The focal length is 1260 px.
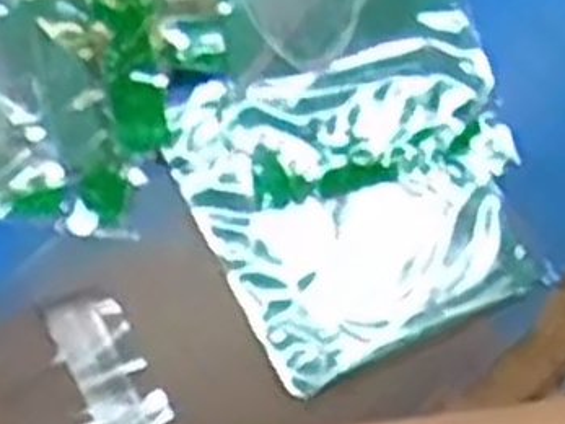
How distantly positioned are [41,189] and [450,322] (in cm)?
17.4

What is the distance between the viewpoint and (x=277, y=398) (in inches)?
18.20

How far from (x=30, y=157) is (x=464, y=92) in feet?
0.595

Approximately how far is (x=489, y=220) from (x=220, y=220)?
0.106 meters

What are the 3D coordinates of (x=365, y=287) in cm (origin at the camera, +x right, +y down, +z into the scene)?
(3.2, 2.9, 48.3)

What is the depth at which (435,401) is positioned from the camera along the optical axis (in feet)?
1.498

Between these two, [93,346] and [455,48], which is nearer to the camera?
[93,346]

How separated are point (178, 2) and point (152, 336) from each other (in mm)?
150

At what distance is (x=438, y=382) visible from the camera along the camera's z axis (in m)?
0.461

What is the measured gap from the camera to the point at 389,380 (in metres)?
0.462

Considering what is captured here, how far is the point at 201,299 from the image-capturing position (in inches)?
19.08

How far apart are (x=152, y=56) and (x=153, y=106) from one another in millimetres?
23

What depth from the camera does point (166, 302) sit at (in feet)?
1.594

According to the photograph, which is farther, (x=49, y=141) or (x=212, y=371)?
(x=49, y=141)

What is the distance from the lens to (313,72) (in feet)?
1.732

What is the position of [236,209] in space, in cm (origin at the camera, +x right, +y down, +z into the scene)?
(-1.8, -0.1, 50.5)

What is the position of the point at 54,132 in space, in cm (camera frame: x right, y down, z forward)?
(-9.4, -3.2, 52.3)

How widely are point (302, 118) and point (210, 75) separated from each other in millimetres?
44

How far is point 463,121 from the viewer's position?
51.3cm

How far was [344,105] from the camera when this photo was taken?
1.709 feet

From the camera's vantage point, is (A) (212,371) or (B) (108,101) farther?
(B) (108,101)
